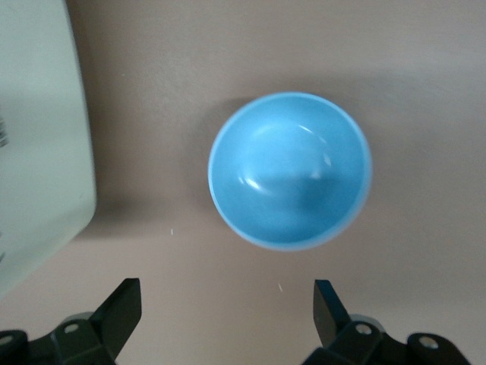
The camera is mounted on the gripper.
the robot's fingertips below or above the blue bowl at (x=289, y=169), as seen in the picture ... Below.
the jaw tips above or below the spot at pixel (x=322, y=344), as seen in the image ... Above.
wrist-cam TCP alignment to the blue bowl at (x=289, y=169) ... Right: 5 centimeters, then up: 7 centimeters.
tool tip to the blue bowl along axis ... 12 centimeters.
